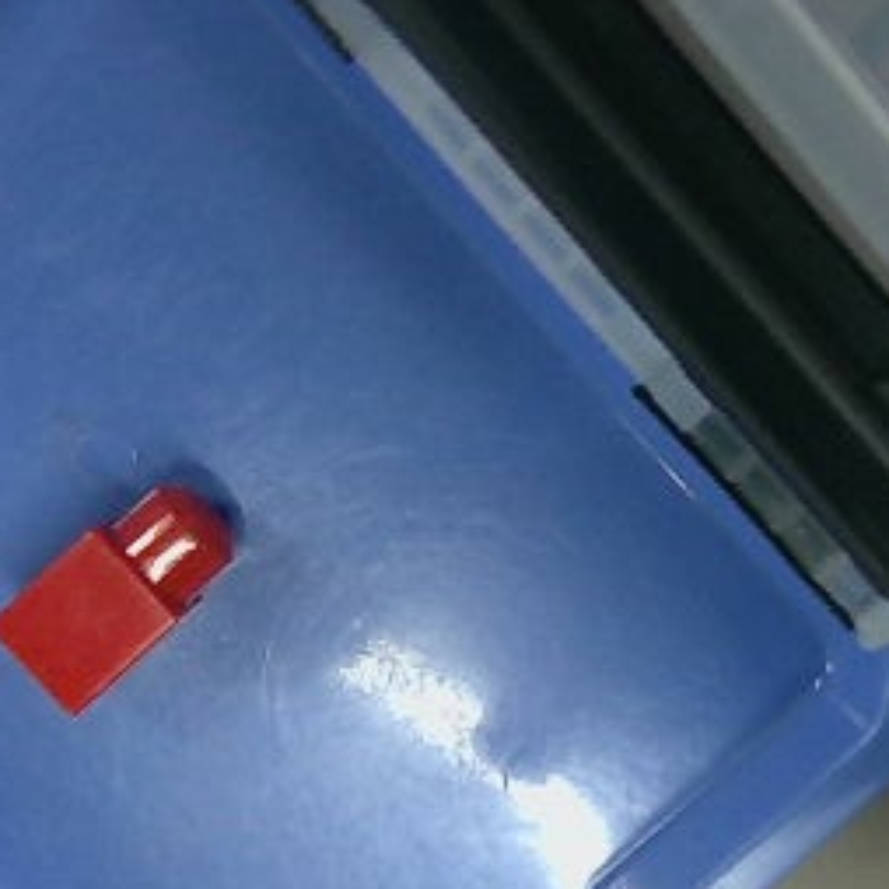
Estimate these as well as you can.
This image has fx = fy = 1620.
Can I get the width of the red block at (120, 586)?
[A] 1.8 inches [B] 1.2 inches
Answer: B
